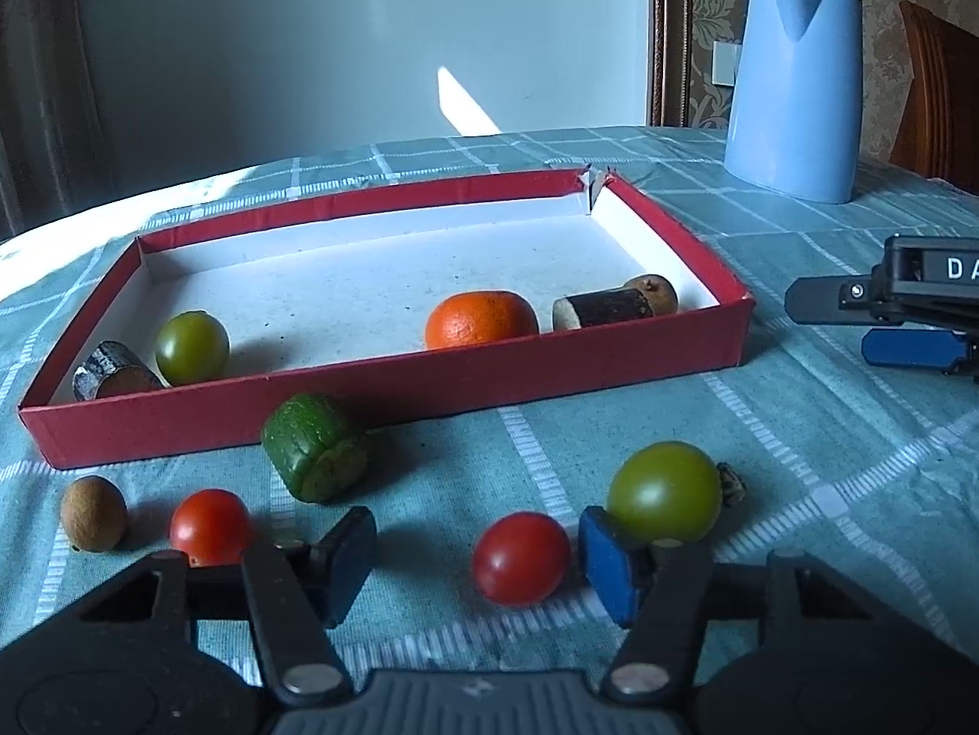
- With x increasing toward the image's left edge, which of the blue kettle or the red tomato seen at (520, 559) has the larger x?
= the red tomato
- If a fog effect that thickens with distance were added to this image, which of the blue kettle or the green tomato seen at (665, 491) would look more washed out?
= the blue kettle
- If some code reports x(the red tomato seen at (520, 559)) > x(the blue kettle) for this photo, which way across the image, right or left, does its x-axis run?
= left
- If this scene were split into depth-ordered layers for compositing, would the layer for the blue kettle sit above the layer for the green tomato seen at (665, 491)?
= no
- Does the green tomato seen at (665, 491) lie within pixel columns width / 2 to width?
= yes
